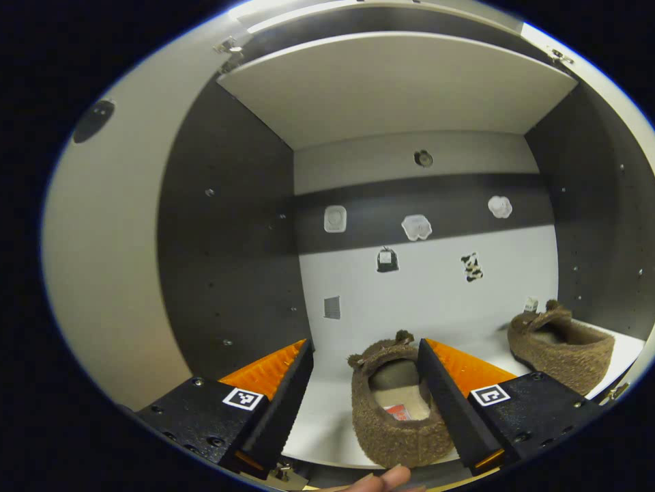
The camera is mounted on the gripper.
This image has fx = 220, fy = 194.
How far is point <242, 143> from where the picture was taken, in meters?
The camera is 0.231m from point <242, 143>.
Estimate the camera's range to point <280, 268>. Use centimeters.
It's about 30.8cm away.
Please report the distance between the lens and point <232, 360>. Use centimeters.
The camera is 16.8cm from point <232, 360>.
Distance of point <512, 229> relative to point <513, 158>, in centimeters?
Approximately 15.3cm.
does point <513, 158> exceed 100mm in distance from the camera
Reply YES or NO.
YES
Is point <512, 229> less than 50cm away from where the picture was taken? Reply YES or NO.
YES
